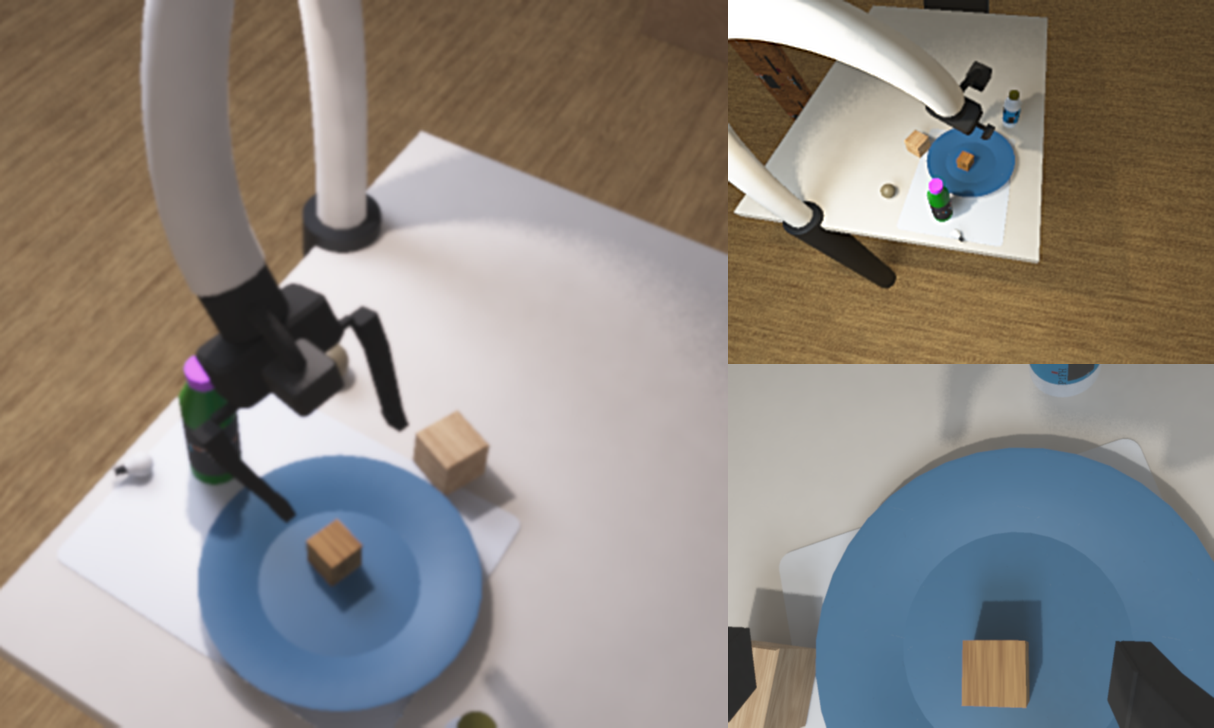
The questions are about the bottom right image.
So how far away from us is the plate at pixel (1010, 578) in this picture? 284 millimetres
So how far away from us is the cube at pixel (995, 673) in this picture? 239 millimetres
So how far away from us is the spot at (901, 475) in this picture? 321 millimetres
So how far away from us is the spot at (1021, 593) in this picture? 281 millimetres
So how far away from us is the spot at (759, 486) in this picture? 341 millimetres
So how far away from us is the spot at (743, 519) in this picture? 337 millimetres
